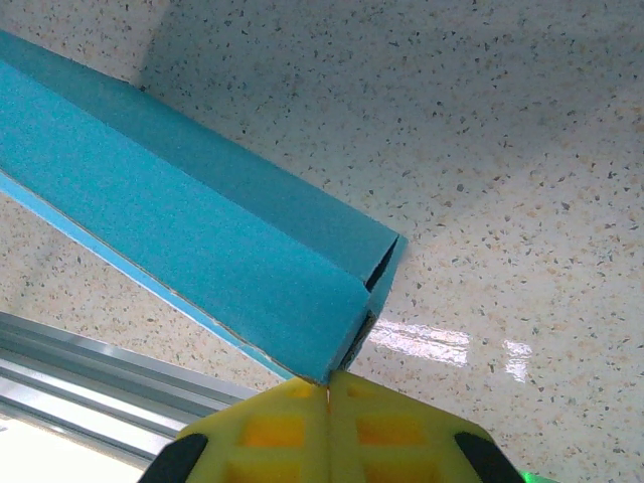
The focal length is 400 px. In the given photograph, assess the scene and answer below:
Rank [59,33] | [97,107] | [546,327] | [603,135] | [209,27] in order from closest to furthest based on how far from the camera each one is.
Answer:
[97,107], [603,135], [546,327], [209,27], [59,33]

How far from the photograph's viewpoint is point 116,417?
1.028ft

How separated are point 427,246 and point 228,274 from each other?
0.149 metres

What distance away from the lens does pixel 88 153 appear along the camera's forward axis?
0.322ft

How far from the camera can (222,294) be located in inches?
3.40

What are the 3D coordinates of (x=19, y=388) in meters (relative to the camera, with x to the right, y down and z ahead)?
(-0.266, 0.126, 0.342)

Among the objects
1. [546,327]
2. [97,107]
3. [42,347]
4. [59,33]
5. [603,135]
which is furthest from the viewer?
[42,347]

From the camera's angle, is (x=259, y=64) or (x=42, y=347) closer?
(x=259, y=64)

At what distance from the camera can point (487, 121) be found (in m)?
0.194

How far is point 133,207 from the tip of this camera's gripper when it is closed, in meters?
0.064

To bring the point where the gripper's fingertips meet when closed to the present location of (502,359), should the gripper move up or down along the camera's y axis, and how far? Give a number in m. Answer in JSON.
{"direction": "down", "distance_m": 0.028}

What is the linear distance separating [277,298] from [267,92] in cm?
17.2

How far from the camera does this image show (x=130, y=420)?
1.017ft

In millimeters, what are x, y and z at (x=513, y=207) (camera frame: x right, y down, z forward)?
(96, -19, 198)

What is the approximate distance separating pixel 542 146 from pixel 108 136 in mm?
185

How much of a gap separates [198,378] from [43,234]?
164 millimetres

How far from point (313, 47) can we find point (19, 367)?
355 millimetres

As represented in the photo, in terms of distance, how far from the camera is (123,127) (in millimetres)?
111

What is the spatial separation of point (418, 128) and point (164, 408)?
26.6 cm

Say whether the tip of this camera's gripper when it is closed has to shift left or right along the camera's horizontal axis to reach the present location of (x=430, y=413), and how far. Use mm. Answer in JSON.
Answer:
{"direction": "right", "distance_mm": 17}

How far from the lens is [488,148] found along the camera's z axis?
7.73 inches

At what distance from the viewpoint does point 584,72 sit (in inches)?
7.03

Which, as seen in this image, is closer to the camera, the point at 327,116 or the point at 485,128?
the point at 485,128

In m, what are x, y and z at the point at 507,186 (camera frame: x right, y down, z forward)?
(0.093, -0.030, 0.197)

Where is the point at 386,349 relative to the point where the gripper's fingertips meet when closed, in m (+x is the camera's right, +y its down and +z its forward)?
(0.036, 0.027, 0.140)

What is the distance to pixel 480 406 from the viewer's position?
0.223m

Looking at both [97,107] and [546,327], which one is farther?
[546,327]
